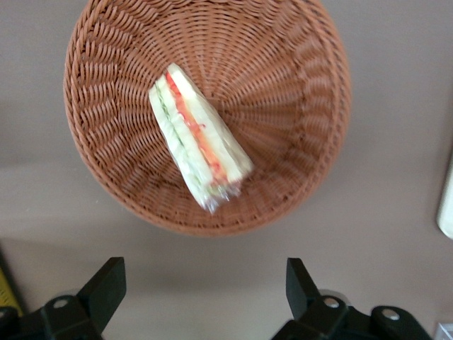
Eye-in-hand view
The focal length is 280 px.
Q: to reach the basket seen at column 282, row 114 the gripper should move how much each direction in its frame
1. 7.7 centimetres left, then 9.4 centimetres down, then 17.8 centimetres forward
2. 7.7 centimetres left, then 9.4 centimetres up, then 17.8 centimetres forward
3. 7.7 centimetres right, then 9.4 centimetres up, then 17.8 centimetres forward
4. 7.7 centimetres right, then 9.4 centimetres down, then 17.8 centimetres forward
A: 3.
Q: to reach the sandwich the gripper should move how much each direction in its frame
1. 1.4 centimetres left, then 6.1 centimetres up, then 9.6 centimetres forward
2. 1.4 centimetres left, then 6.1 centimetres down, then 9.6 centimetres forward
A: 1.
